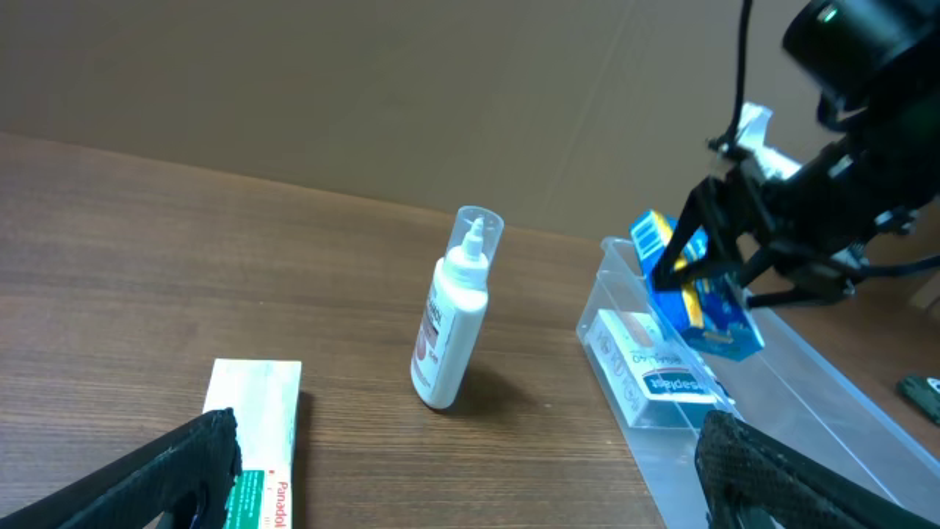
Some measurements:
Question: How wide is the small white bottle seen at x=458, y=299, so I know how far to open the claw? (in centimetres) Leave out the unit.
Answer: 3.7

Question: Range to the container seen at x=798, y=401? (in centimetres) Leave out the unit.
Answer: 35.4

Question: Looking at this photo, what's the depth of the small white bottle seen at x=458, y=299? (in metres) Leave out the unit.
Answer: 0.288

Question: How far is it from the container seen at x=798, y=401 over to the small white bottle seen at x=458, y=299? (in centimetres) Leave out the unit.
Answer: 27.4

